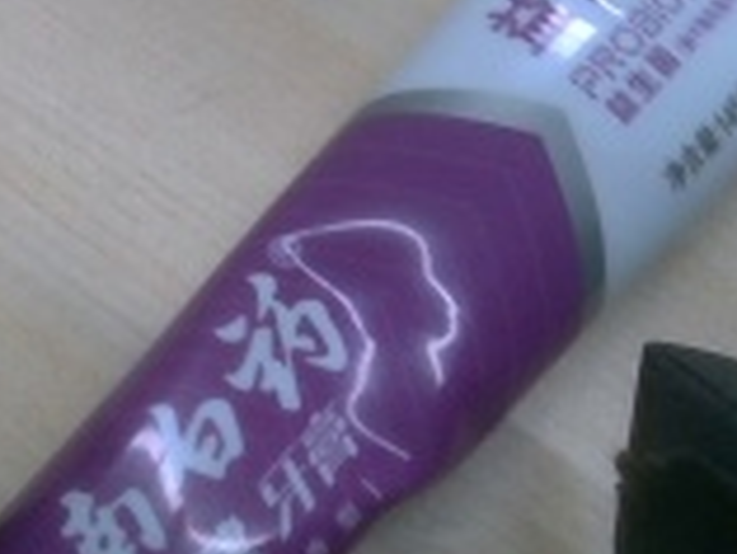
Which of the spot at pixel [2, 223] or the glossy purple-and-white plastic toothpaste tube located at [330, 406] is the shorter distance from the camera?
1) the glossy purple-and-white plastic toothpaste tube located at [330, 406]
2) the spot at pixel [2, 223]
1
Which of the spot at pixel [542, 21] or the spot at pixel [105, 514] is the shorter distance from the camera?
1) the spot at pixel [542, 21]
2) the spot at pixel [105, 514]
2
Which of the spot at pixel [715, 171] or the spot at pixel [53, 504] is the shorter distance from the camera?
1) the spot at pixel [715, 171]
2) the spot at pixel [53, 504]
2
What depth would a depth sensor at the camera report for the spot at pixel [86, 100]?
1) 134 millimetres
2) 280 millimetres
1
